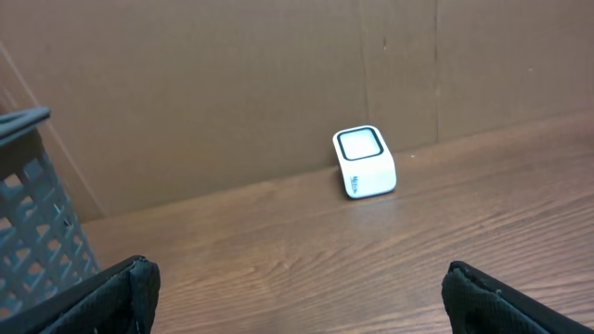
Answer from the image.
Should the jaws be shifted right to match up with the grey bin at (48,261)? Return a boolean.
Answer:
False
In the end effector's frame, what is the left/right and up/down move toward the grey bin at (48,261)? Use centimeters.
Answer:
Left by 22.7 centimeters, down by 12.3 centimeters
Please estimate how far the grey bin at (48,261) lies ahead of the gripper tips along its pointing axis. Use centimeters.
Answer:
13.5 centimeters
